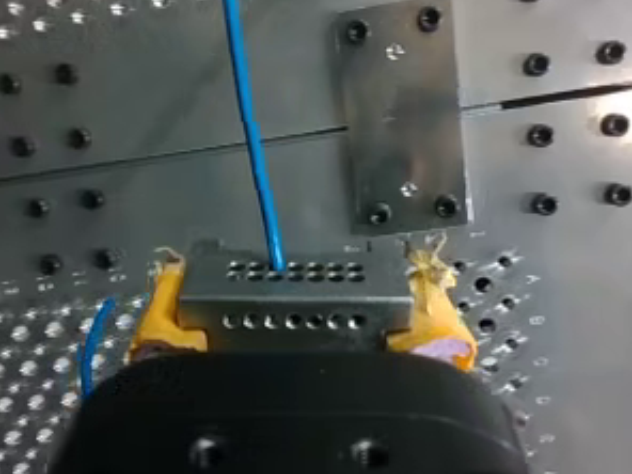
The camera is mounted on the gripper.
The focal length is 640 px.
(1) How far is pixel x=90, y=84 beyond the connector located at x=291, y=297 as seen from the camera (inches)? Answer in JSON.
Solution: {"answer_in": 7.5}
(2) How far does pixel x=293, y=428 lie from the point of view of this shot (inches)? Answer in JSON.
Solution: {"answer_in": 3.0}
(3) From where this photo was taken, how far away is pixel x=338, y=174 (inches)? Answer in JSON.
Solution: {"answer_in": 11.9}
(4) What's the spatial distance between pixel x=519, y=116 and the connector located at x=291, y=297 (inches)? Answer in JSON.
Solution: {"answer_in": 8.0}
(5) So how far away from us is pixel x=95, y=263 in this picture (inches)? Answer in JSON.
Solution: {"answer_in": 12.8}
(6) Depth to pixel x=220, y=206, please. (in inches) Answer in JSON.
Solution: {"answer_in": 12.3}
